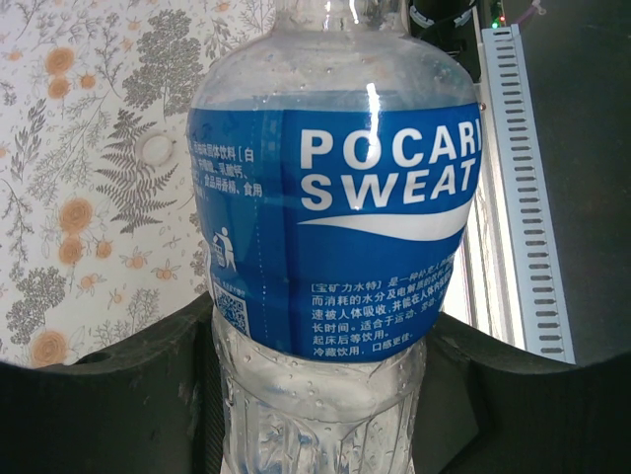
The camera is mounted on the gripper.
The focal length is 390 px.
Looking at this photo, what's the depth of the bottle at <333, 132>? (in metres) Close to 0.059 metres.
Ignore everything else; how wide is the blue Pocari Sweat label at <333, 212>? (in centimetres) My estimate is 5.2 centimetres.
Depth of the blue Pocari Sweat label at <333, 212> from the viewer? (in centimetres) Close to 6.3 centimetres.
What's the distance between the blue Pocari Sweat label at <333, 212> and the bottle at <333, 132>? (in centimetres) The distance is about 1.3 centimetres.
